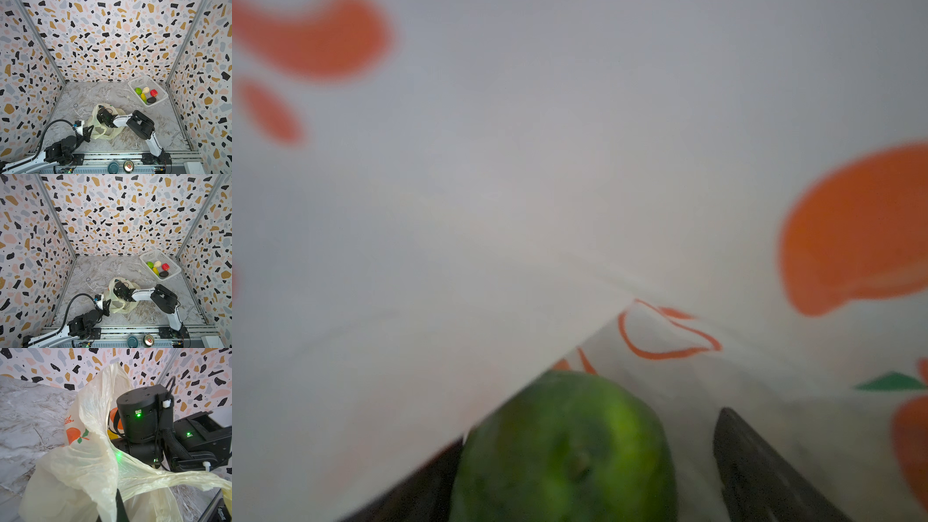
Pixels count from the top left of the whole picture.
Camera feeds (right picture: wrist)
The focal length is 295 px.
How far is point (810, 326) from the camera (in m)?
0.099
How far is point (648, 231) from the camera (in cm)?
13.8
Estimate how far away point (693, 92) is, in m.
0.145
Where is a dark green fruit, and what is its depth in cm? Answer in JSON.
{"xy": [566, 451], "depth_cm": 7.3}
